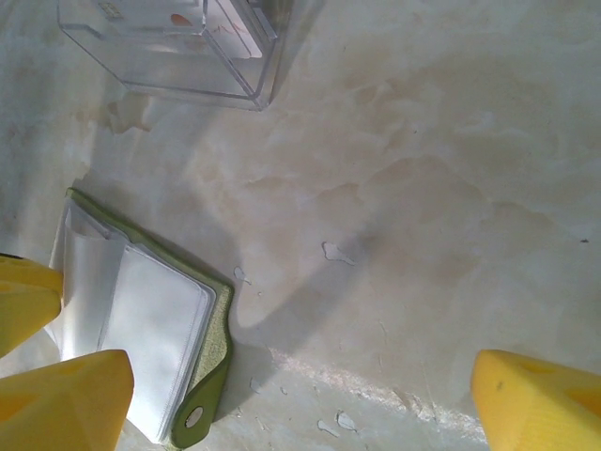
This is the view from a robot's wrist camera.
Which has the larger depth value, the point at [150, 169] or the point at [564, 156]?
Depth comparison of the point at [150, 169] and the point at [564, 156]: the farther is the point at [150, 169].
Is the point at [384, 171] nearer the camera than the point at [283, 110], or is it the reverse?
From the camera's viewpoint, the closer of the point at [384, 171] and the point at [283, 110] is the point at [384, 171].
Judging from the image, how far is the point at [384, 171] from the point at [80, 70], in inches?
A straight line from the point at [384, 171] to the point at [80, 70] would be 9.0in long.
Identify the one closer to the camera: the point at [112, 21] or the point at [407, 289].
Of the point at [112, 21] and the point at [407, 289], the lower depth value goes to the point at [407, 289].
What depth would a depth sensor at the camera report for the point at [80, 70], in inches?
Seen from the camera, the point at [80, 70] lies at a depth of 9.9in.
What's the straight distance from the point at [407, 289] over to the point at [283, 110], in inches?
The segment joining the point at [407, 289] and the point at [283, 110] has a length of 3.8in.
